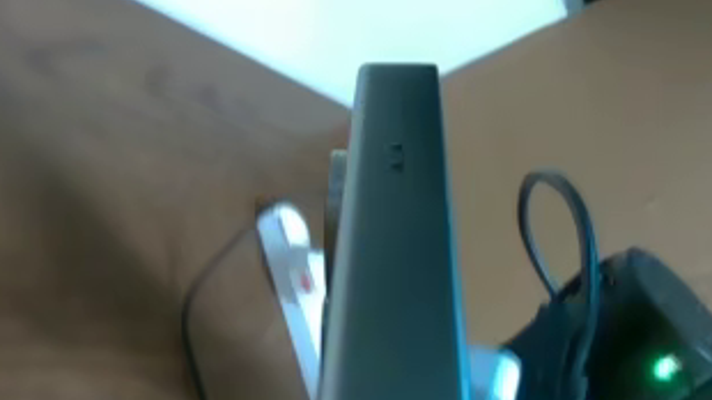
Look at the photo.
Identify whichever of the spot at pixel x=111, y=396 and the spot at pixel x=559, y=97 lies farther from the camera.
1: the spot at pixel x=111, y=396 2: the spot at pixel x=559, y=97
2
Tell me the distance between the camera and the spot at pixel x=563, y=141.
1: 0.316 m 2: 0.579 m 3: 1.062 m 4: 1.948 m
3
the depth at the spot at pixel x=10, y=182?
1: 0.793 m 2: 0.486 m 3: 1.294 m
2
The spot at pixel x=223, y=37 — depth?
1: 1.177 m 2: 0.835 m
2
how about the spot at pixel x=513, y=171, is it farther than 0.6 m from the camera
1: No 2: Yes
2
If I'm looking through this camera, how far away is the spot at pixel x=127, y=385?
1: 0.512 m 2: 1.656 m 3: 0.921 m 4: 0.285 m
1
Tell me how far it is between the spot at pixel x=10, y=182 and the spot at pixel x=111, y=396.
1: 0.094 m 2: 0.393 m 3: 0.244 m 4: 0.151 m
4
